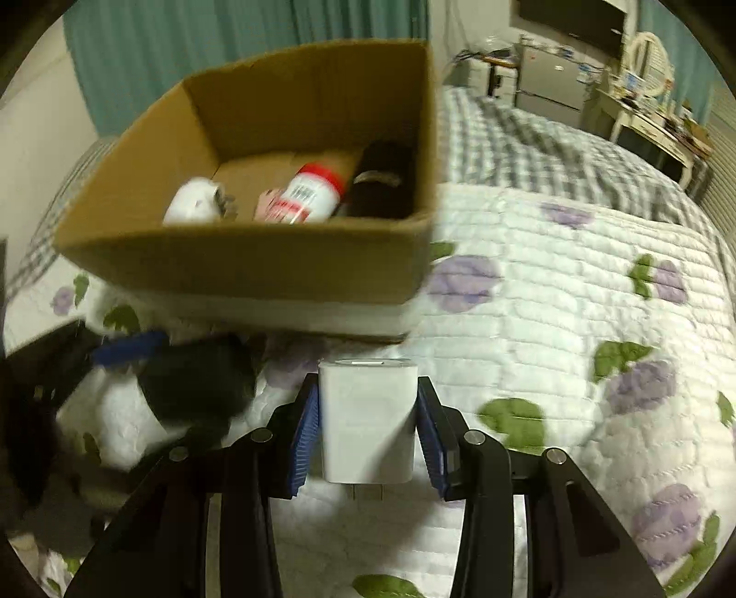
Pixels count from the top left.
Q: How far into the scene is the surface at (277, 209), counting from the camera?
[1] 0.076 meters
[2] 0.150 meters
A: 2
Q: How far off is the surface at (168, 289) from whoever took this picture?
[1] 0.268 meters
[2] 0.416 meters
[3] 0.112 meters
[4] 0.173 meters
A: 3
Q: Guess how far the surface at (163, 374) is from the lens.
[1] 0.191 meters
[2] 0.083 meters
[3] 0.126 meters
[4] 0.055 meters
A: 3
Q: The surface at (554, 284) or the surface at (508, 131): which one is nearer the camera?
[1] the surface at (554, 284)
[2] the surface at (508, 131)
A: 1
